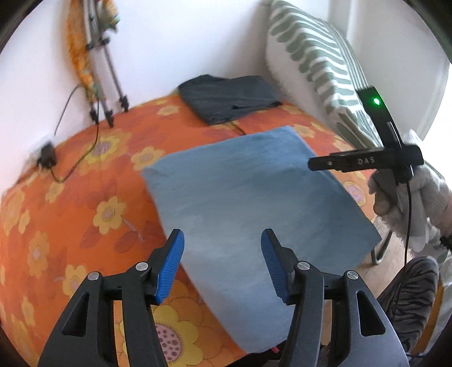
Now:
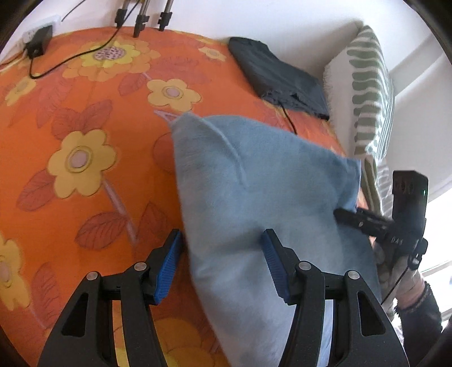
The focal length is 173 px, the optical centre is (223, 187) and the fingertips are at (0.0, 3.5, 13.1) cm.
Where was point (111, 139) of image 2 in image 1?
[121, 198]
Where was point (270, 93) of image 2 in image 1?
[213, 118]
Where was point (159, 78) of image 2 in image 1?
[136, 152]
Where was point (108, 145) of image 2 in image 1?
[121, 202]
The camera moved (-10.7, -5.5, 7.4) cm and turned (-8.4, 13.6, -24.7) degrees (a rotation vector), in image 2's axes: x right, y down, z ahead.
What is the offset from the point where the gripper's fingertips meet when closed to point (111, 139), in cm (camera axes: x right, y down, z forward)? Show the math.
In image 1: (121, 198)
Lens distortion: too large to triangulate
Estimated depth ≈ 12.8 cm
Right of the camera ≈ -10.0 cm
Down from the camera ≈ -4.4 cm
Offset = (right, down, depth) − fingertips = (-10.0, -4.4, 12.8) − (0.0, 3.5, 13.1) = (-10.0, -7.9, -0.3) cm
Between the fingers? no
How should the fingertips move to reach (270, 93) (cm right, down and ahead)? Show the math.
In image 1: (213, 118)
Lens distortion: too large to triangulate
Estimated depth ≈ 26.8 cm
Right of the camera ≈ 8.5 cm
Down from the camera ≈ -16.8 cm
Offset = (right, down, depth) − fingertips = (8.5, -16.8, 26.8) − (0.0, 3.5, 13.1) = (8.5, -20.3, 13.7) cm
Between the fingers? no
